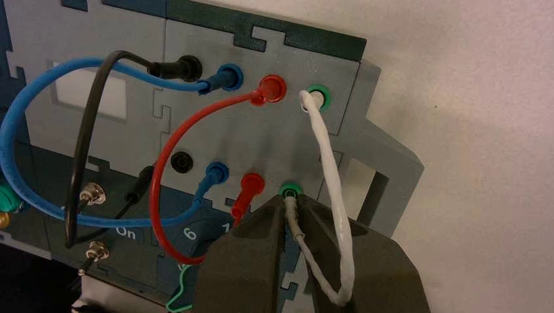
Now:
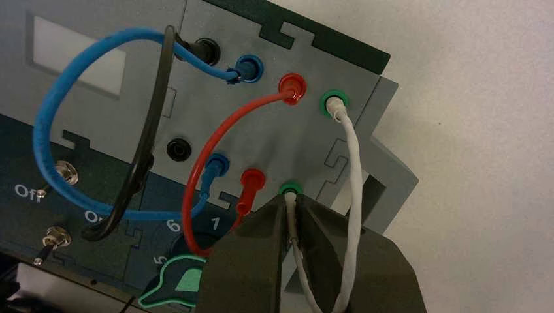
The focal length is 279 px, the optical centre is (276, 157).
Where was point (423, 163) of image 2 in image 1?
[431, 151]
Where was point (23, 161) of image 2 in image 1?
[63, 183]
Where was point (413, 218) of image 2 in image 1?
[430, 208]
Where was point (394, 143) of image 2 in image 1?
[396, 134]
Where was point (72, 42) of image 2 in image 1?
[86, 81]
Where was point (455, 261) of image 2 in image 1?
[486, 252]
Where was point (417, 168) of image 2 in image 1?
[426, 157]
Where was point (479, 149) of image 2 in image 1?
[490, 130]
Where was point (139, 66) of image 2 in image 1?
[137, 92]
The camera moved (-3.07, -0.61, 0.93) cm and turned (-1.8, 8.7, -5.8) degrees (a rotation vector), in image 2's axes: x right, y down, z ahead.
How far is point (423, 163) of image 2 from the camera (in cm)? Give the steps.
Match in image 1: (431, 151)
Lens distortion: small
Corrected for the turn = (431, 151) rotated by (1.8, -8.7, 5.8) degrees = (380, 156)
Shift in x = 380 − 423 = -43 px
Pixels from centre = 380 − 276 = 104 px
Depth = (focal length × move right − pixels from centre × move ahead) / shift = (279 × (-3.07) − 104 × 0.93) / (-43) = (-856.53 − 96.72) / (-43) = -953.25 / (-43) = 22.2 cm
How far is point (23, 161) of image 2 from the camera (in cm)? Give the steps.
Match in image 1: (63, 183)
Lens distortion: small
Corrected for the turn = (63, 183) rotated by (1.8, -8.7, 5.8) degrees = (-15, 150)
Shift in x = -15 − 23 = -38 px
Pixels from centre = -15 − 276 = -291 px
Depth = (focal length × move right − pixels from centre × move ahead) / shift = (279 × (-3.07) − (-291) × 0.93) / (-38) = (-856.53 − (-270.63)) / (-38) = -585.9 / (-38) = 15.4 cm
